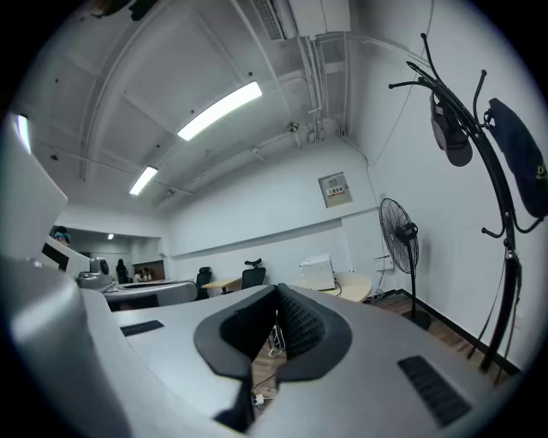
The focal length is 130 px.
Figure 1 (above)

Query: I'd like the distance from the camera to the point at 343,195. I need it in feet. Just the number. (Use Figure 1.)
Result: 6.5
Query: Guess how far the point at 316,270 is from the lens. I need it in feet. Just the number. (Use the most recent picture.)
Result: 3.4
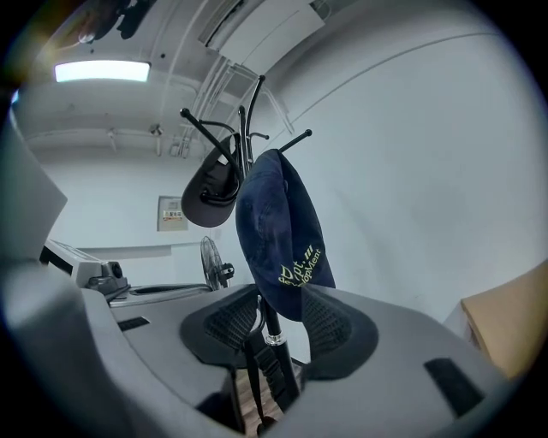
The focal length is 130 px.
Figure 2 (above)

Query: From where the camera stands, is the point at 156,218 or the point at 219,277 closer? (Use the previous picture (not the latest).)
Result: point at 219,277
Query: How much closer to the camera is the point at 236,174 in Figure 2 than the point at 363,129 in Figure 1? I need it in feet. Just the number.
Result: 4.1
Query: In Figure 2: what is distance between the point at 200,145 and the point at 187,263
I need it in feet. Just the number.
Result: 6.5
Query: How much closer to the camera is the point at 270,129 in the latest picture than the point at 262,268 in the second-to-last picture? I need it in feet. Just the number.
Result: 3.7
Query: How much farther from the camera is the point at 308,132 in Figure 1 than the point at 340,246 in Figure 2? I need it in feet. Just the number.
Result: 4.7
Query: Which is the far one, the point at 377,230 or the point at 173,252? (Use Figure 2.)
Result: point at 173,252
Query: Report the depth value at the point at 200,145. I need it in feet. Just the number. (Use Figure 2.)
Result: 6.3
